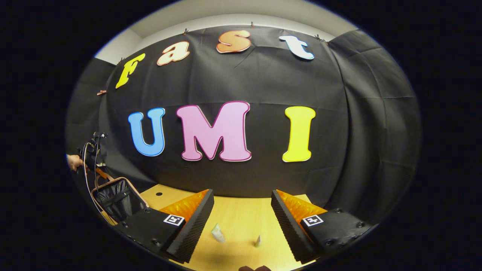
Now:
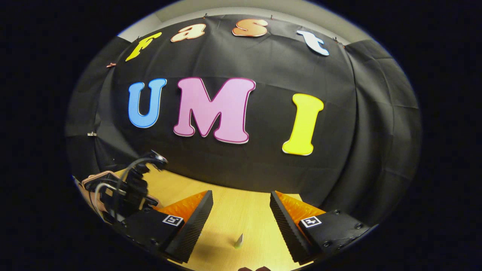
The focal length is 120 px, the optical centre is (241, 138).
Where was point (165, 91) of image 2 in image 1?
[165, 120]
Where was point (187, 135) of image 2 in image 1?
[196, 160]
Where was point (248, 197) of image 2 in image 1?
[260, 203]
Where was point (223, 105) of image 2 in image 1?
[224, 130]
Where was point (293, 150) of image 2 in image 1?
[292, 158]
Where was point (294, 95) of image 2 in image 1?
[286, 109]
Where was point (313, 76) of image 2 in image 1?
[301, 86]
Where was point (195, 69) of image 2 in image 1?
[190, 96]
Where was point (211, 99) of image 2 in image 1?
[211, 125]
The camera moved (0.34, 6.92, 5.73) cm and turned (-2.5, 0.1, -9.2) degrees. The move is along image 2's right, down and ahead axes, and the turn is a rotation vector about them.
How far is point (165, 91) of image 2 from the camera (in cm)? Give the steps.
In image 1: (165, 120)
Lens distortion: too large to triangulate
Depth by eye ≈ 48.0 cm
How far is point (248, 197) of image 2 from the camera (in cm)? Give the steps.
In image 1: (260, 203)
Lens distortion: too large to triangulate
Depth by eye ≈ 55.4 cm
